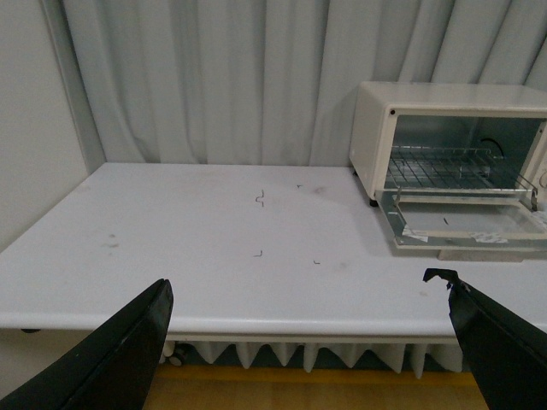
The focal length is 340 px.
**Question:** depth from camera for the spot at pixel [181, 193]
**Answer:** 686 mm

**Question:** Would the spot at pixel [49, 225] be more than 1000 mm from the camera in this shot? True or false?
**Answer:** False

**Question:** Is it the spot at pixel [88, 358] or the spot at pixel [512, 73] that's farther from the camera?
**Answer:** The spot at pixel [512, 73]

